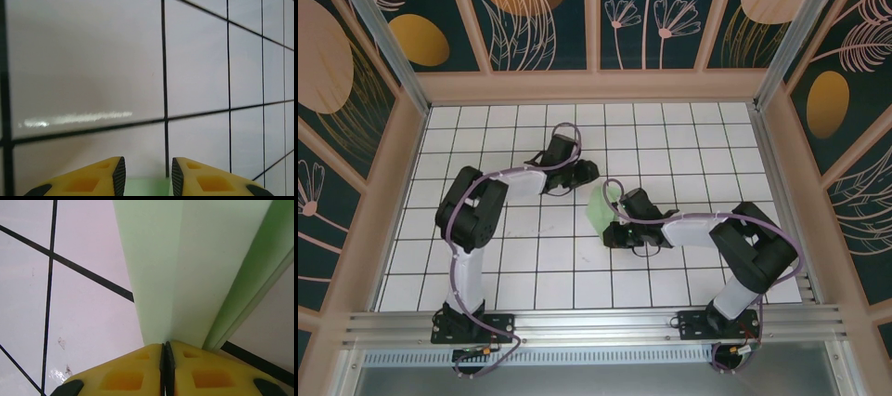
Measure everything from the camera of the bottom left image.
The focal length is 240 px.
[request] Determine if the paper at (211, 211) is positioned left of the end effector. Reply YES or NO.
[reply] NO
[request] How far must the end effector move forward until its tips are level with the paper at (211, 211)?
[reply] 0.6 centimeters
